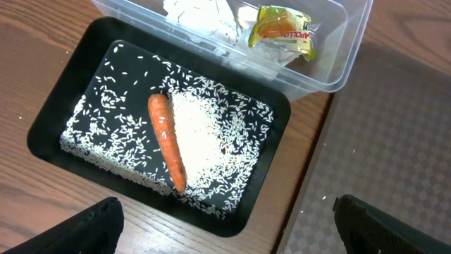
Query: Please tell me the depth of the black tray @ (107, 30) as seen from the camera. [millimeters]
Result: 297 mm
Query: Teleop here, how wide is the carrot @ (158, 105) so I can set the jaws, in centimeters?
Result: 2.2 cm
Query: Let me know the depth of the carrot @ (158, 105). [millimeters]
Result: 285 mm
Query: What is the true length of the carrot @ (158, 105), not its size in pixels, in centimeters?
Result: 12.7 cm
